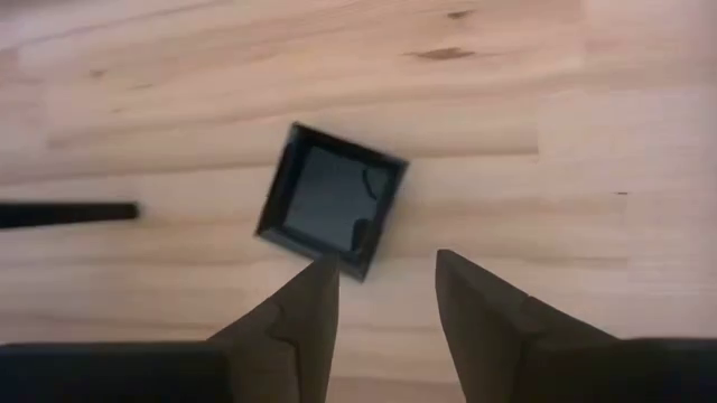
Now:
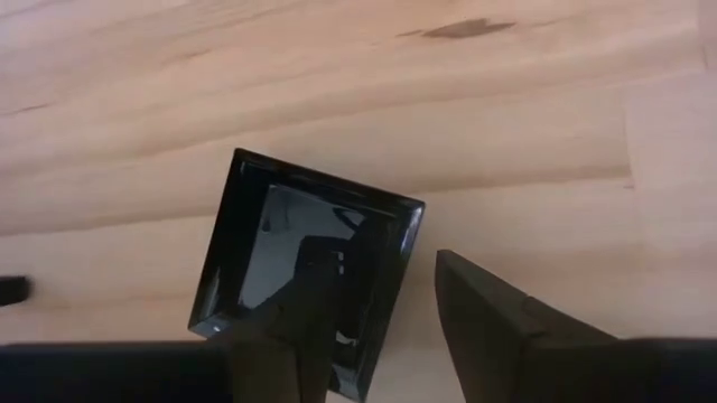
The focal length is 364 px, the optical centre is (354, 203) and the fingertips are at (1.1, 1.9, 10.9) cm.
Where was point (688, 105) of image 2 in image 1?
[573, 113]
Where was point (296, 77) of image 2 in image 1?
[334, 77]
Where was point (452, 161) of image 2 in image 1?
[429, 138]
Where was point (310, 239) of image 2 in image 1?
[338, 182]
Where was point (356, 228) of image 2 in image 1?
[366, 177]
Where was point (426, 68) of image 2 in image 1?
[419, 78]
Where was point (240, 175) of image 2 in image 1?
[297, 138]
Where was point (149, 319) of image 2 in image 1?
[226, 234]
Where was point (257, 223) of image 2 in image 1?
[299, 172]
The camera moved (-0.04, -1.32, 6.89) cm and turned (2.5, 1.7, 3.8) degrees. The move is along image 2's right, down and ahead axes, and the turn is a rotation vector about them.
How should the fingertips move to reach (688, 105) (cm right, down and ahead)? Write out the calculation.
Match in image 1: (573, 113)
Lens distortion: small
Without the rotation = (573, 113) rotated by (-2.5, -1.7, -3.8) degrees = (551, 118)
Shift in x = 551 − 688 = -137 px
Pixels from centre = 551 − 354 = 197 px
Depth = (focal length × move right − pixels from centre × move ahead) / shift = (364 × (-0.04) − 197 × 6.89) / (-137) = (-14.56 − 1357.33) / (-137) = -1371.89 / (-137) = 10.0 cm
Right of the camera = (x − centre x) × depth / focal length = (688 − 354) × 10.0 / 364 = 9.2 cm
Down from the camera = (y − centre y) × depth / focal length = (105 − 203) × 10.0 / 364 = -2.7 cm
Offset = (right, down, depth) − fingertips = (9.2, -2.7, 10.0) − (1.1, 1.9, 10.9) = (8.1, -4.6, -0.9) cm
Is that point where the fingertips would close? no
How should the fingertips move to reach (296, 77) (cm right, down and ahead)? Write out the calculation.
Match in image 1: (334, 77)
Lens distortion: small
Without the rotation = (334, 77) rotated by (-2.5, -1.7, -3.8) degrees = (316, 96)
Shift in x = 316 − 296 = 20 px
Pixels from centre = 316 − 354 = -38 px
Depth = (focal length × move right − pixels from centre × move ahead) / shift = (364 × (-0.04) − (-38) × 6.89) / 20 = (-14.56 − (-261.82)) / 20 = 247.26 / 20 = 12.4 cm
Right of the camera = (x − centre x) × depth / focal length = (296 − 354) × 12.4 / 364 = -2.0 cm
Down from the camera = (y − centre y) × depth / focal length = (77 − 203) × 12.4 / 364 = -4.3 cm
Offset = (right, down, depth) − fingertips = (-2.0, -4.3, 12.4) − (1.1, 1.9, 10.9) = (-3.1, -6.2, 1.5) cm
Is that point where the fingertips would close? no
